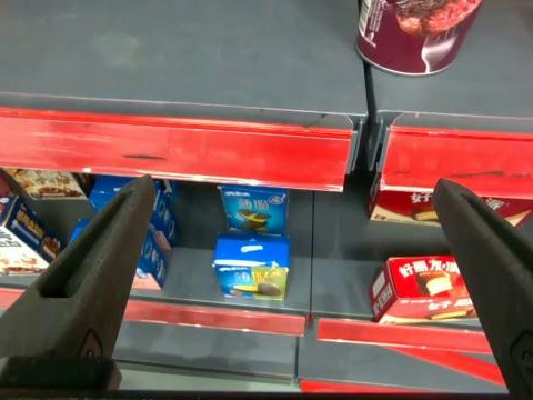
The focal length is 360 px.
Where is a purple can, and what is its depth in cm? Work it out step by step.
Pixel: (412, 32)
Edge pixels: (358, 37), (464, 37)
Span in the image = 464 - 358 = 106 px
Physical span: about 6.2 cm
Depth = focal length * physical span / span in the image = 360 * 6.2 / 106 = 21.1 cm
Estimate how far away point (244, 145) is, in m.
0.223
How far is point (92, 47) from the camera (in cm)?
25.1
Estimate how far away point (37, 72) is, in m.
0.238
